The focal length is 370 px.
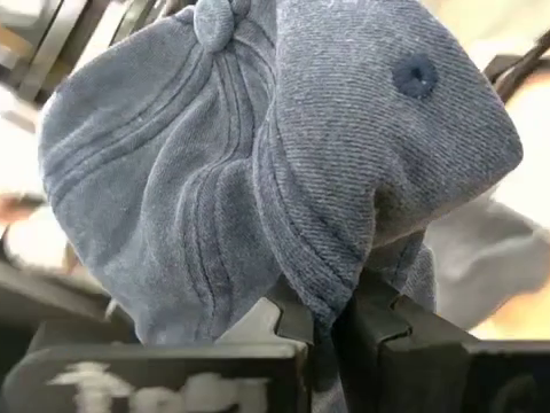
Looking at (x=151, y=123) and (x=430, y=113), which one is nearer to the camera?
(x=430, y=113)

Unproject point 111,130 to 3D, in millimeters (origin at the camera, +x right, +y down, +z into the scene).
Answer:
(-58, -27, 134)

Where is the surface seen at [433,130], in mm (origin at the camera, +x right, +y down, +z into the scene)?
(35, -17, 80)

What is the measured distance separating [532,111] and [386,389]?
25.48 inches

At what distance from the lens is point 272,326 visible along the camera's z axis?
2.48 inches

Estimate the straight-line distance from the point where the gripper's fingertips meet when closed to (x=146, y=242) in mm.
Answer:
61

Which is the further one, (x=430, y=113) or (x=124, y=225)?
(x=124, y=225)

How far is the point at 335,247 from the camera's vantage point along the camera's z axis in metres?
0.081

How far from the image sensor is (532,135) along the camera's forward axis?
0.537 meters

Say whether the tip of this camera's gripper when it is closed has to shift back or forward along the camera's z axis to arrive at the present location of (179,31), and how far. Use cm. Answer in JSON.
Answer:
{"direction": "forward", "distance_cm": 2.4}

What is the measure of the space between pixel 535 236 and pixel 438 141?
1.416ft

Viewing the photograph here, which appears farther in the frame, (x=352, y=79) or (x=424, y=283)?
(x=424, y=283)

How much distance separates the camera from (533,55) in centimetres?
57.4

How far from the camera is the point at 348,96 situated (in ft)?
0.270

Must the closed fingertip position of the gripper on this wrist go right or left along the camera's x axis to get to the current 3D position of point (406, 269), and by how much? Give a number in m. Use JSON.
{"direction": "right", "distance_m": 0.022}

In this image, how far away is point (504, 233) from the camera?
445 mm

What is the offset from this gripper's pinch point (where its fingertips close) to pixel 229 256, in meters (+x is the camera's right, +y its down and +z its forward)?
(-0.029, -0.004, 0.004)

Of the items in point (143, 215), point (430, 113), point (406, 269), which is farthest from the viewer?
point (143, 215)

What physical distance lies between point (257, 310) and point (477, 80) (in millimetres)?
67

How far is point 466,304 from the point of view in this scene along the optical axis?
474 millimetres

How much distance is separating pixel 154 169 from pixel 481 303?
1.572 feet

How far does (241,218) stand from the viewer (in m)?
0.110

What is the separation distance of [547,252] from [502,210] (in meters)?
0.071

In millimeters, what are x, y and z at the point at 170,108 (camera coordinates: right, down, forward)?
(-36, -34, 131)

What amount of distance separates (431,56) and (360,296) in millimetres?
54

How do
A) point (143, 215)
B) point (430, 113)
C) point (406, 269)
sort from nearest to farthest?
point (430, 113) < point (406, 269) < point (143, 215)

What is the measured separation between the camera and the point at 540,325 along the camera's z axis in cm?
41.7
